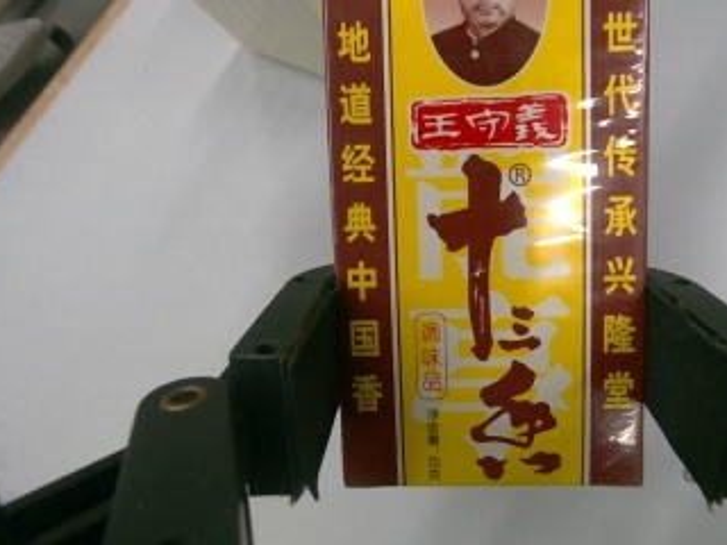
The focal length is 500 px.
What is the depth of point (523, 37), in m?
0.079
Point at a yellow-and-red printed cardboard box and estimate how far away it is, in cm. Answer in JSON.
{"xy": [489, 89], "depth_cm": 8.0}
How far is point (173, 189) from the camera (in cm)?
26.3
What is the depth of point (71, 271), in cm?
26.7
